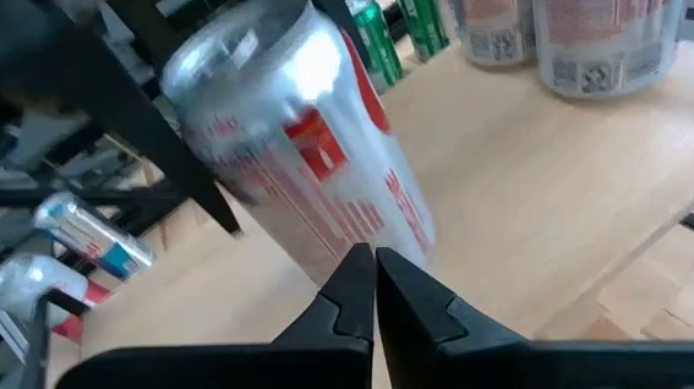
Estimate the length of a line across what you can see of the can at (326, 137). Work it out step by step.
Real size ≈ 6.0 cm
Edge pixels: (226, 186), (384, 110)
Size in pixels = √((384 − 226)² + (186 − 110)²) = 175 px
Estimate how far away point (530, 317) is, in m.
0.162
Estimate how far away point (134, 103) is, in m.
0.120
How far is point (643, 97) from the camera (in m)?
0.206
